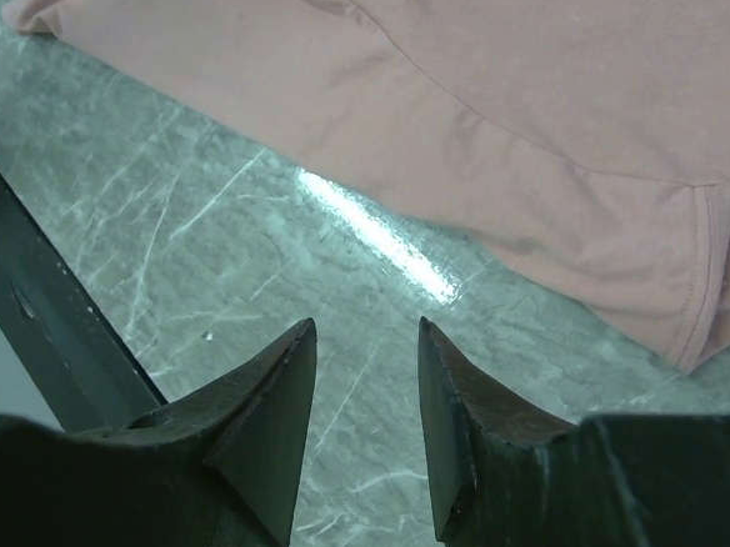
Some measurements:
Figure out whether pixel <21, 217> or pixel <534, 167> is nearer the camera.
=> Pixel <534, 167>
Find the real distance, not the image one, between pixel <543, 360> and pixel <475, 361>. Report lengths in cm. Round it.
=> ~3 centimetres
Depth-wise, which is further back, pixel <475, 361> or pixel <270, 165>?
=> Pixel <270, 165>
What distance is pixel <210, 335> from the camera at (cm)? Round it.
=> ~36 centimetres
